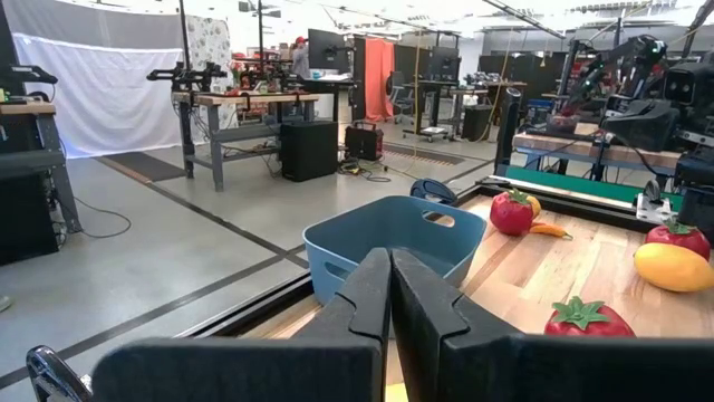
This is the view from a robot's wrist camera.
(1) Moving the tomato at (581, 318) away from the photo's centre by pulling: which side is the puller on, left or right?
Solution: right
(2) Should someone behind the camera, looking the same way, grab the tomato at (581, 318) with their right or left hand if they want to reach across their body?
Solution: left
